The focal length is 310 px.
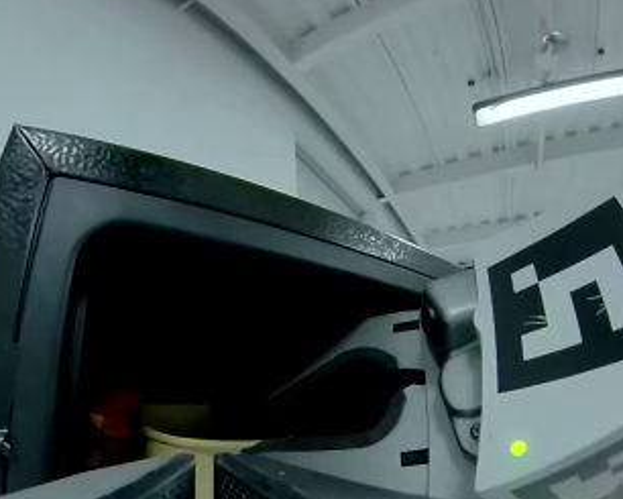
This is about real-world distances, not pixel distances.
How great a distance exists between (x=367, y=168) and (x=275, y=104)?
1.144 metres

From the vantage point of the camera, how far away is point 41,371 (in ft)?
0.199

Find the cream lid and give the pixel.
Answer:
(200, 436)

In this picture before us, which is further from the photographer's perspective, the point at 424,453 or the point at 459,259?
the point at 459,259

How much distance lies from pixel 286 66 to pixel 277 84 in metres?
0.166

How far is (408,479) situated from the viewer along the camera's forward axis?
0.329ft

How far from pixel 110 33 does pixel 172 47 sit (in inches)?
12.67

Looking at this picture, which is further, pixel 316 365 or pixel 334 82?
pixel 334 82

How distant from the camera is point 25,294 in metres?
0.064

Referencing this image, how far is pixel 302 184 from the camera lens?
7.751 feet

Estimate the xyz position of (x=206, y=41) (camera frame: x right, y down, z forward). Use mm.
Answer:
(-457, -1096, 1424)

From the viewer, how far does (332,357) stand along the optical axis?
0.533 ft

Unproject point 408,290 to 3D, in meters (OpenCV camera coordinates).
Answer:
(0.057, 0.023, 0.186)

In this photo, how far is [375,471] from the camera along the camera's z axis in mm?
106

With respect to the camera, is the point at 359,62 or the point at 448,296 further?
the point at 359,62

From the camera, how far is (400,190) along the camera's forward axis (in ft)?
10.856

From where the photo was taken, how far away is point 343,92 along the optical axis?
7.478 ft

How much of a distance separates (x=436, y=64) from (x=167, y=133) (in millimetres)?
1923
